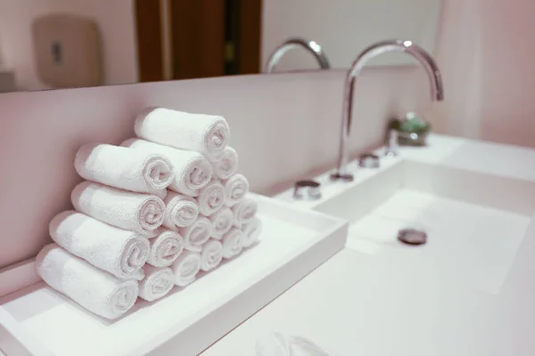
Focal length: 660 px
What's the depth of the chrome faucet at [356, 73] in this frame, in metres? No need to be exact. approx. 1.31 meters
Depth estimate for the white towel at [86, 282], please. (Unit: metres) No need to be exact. approx. 0.83 meters
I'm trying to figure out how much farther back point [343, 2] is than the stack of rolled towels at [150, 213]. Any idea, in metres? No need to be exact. approx. 0.62 meters
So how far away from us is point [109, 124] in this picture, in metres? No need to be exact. approx. 0.94 meters
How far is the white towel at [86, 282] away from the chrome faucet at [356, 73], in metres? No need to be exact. approx. 0.71 meters
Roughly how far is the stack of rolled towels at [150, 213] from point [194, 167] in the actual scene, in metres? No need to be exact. approx. 0.09 meters
